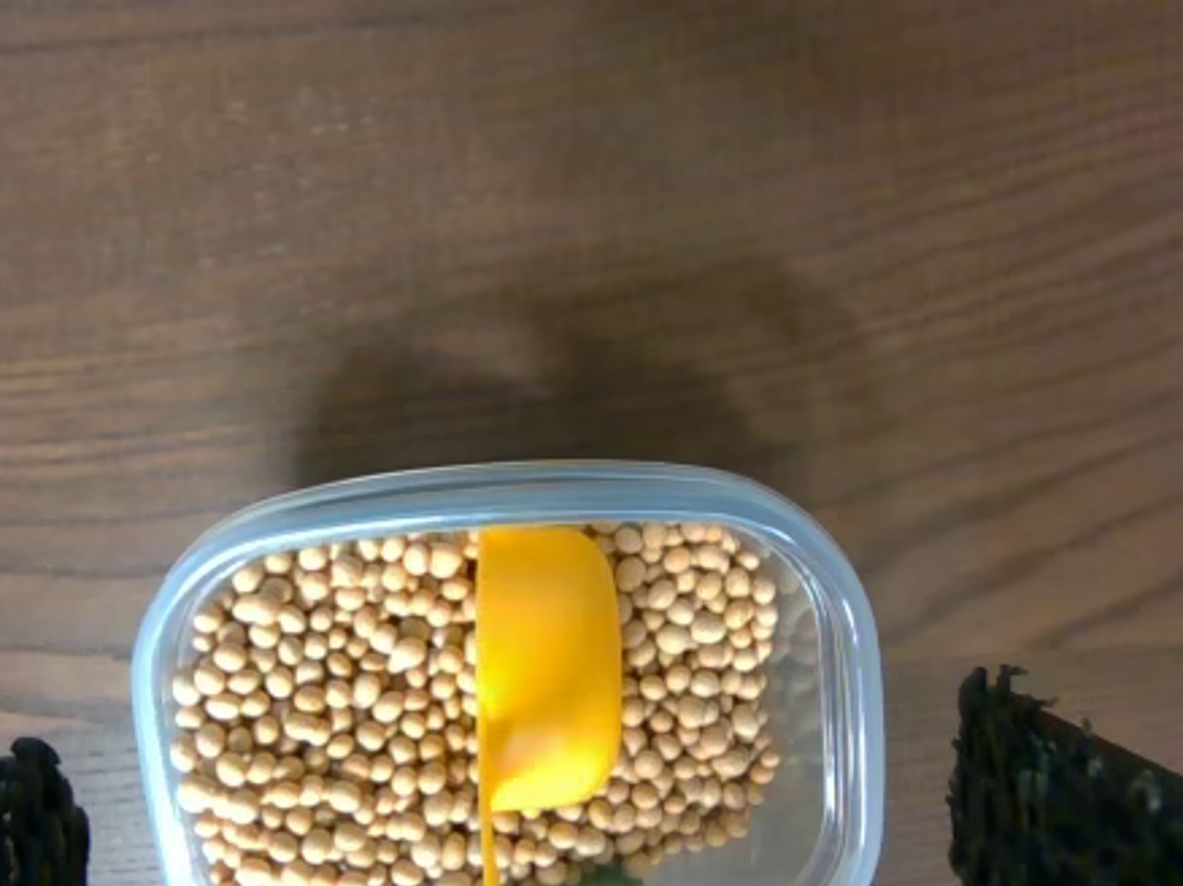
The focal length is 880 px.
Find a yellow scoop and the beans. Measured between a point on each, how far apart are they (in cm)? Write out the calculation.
Yellow scoop: pixel (544, 663), depth ≈ 19.5 cm
Beans: pixel (330, 730), depth ≈ 20.1 cm
Difference across the image ≈ 5.1 cm
Depth difference = 20.1 - 19.5 = 0.6 cm
Straight-line distance = sqrt(difference across the image^2 + depth difference^2) = sqrt(5.1^2 + 0.6^2) = 5.1 cm
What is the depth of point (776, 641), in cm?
21.3
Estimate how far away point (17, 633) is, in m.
0.27
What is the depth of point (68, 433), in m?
0.26
